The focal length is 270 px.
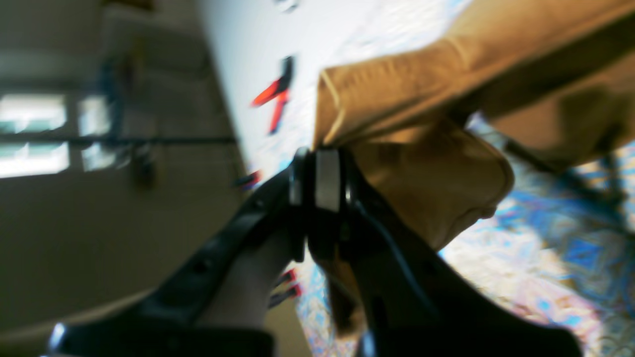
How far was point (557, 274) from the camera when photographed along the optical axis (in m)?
0.30

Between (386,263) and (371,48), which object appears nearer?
(386,263)

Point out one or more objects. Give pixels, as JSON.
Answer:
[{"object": "t-shirt", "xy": [397, 99]}]

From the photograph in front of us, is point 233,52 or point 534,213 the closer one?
point 534,213

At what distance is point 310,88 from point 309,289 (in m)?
0.47

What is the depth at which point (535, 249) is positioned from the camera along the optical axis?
12.55 inches

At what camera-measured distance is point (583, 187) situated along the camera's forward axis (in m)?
0.28

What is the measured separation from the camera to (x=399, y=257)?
66 millimetres

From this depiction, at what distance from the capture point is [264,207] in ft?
0.28

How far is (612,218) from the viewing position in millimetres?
270

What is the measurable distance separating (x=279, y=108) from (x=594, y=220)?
2.077 ft

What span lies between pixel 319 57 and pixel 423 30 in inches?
9.45

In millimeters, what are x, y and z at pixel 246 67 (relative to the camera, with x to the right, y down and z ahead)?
(-236, -357, 838)

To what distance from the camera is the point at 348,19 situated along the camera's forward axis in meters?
0.51

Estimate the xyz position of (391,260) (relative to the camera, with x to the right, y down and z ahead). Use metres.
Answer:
(0.018, 0.020, 0.069)

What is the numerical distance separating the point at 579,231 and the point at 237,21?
3.215 feet

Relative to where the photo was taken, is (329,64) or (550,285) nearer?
(550,285)

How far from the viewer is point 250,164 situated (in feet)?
2.83
